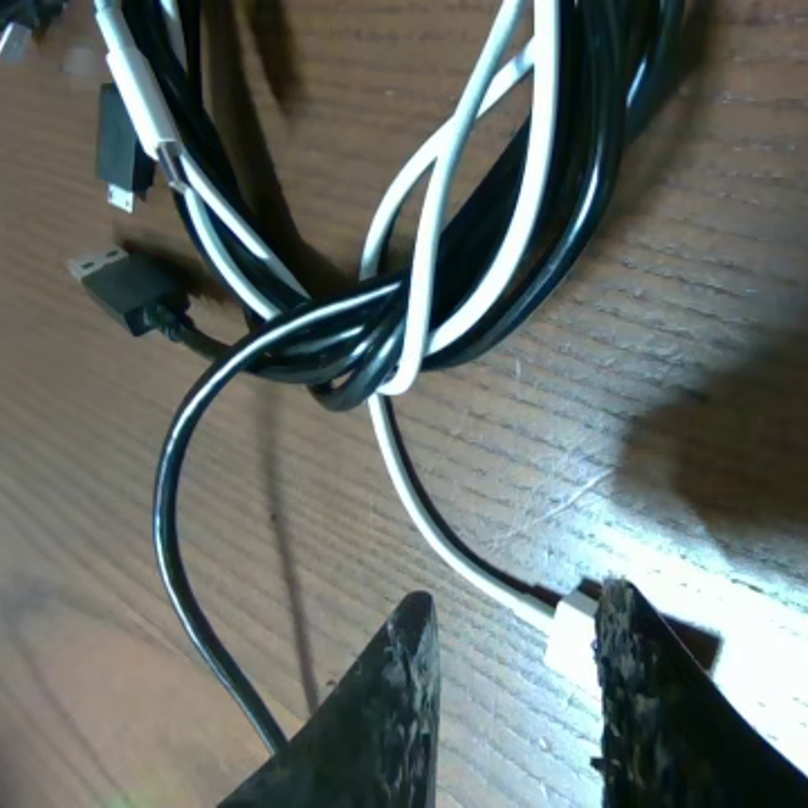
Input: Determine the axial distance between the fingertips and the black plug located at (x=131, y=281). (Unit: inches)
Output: 3.3in more.
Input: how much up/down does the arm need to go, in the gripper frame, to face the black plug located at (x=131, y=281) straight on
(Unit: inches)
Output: That's 1.1in up, gripper frame.
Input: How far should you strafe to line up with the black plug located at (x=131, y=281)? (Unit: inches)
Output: Roughly 3.2in left for the black plug located at (x=131, y=281).
